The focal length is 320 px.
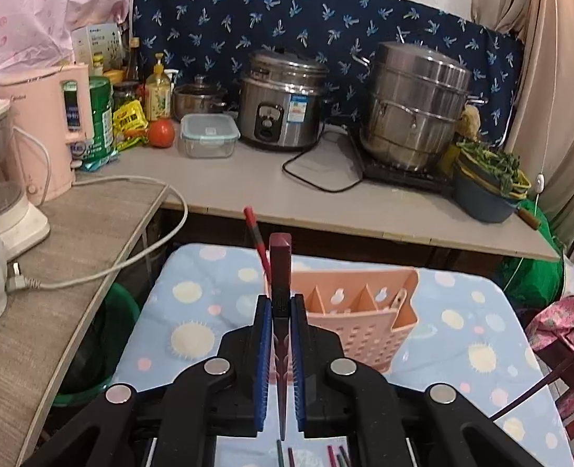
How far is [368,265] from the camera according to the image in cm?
61.0

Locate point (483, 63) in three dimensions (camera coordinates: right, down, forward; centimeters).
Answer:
(72.3, -60.7, 88.9)

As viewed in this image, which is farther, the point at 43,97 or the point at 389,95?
the point at 389,95

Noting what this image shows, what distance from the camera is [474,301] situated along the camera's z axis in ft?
1.804

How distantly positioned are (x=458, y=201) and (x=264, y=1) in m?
0.868

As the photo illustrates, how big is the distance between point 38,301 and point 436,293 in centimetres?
65.2

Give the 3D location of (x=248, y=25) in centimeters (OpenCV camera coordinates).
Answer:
(-12.5, -69.2, 90.6)

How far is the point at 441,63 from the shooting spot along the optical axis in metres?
0.618

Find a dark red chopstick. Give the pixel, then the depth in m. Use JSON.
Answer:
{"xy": [280, 267], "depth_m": 0.113}

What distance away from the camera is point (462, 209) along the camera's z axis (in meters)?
0.802

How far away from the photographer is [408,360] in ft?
1.407

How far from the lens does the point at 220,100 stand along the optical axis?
95.6 cm

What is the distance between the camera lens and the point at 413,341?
0.461 meters

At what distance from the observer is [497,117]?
93.1 centimetres

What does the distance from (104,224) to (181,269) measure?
6.11 inches

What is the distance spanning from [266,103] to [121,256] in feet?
1.812

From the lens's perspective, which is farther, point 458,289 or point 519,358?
point 458,289

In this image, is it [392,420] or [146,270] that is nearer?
[392,420]
